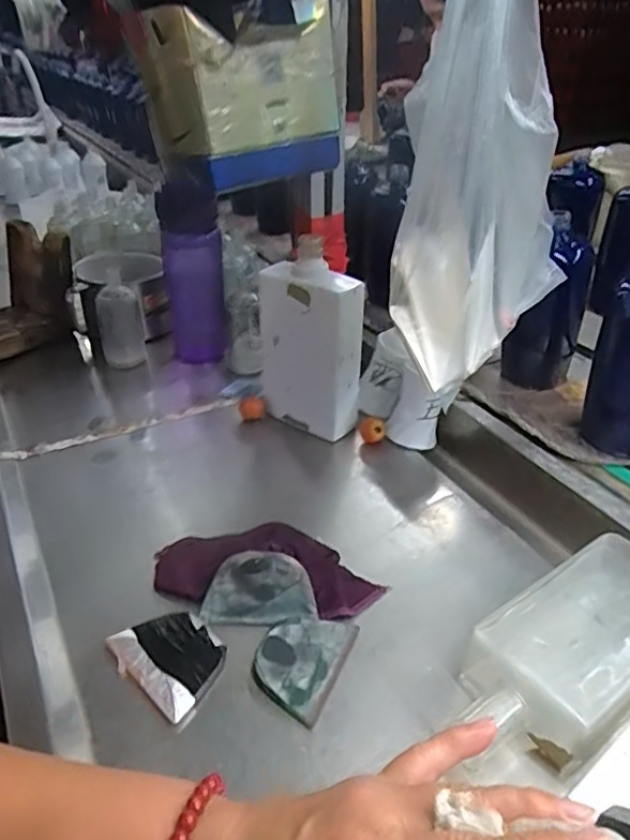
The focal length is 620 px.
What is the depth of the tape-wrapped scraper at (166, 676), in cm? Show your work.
Endpoints: (109, 636), (189, 717)
True size ~ 8.0 cm
Apparent size = sqrt((189 - 109)**2 + (717 - 636)**2) = 114 px
Distance from the camera = focal length * true size / apparent size = 620 * 8.0 / 114 = 43.5 cm
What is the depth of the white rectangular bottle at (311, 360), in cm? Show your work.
Endpoints: (318, 258), (318, 437)
True size ~ 19.1 cm
Apparent size = 437 - 258 = 179 px
Distance from the camera = focal length * true size / apparent size = 620 * 19.1 / 179 = 66.2 cm
